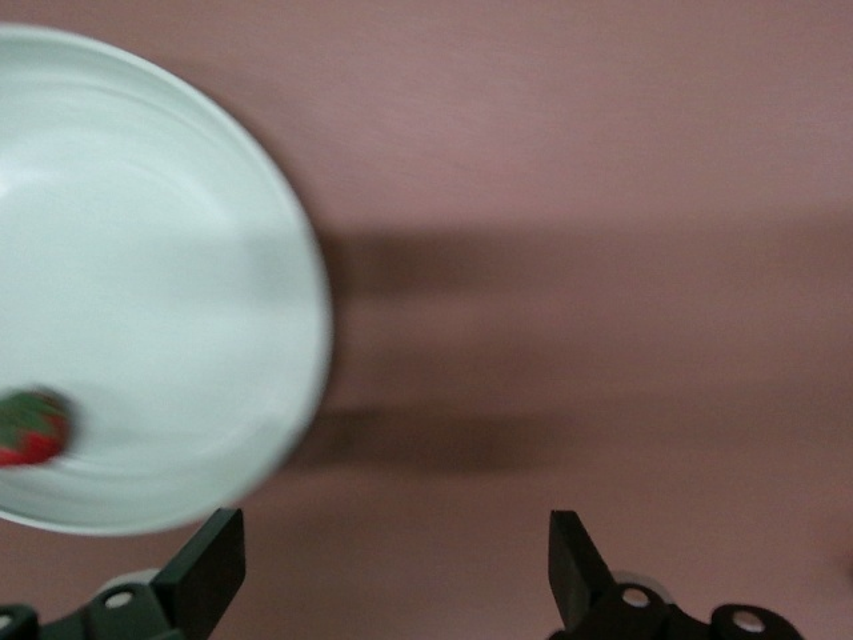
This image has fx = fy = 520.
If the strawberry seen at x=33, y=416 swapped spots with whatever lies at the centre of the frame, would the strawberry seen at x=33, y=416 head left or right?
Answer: right
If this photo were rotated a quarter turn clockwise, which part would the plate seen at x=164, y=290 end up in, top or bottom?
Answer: top
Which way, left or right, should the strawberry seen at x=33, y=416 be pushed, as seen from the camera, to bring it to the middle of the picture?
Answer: right
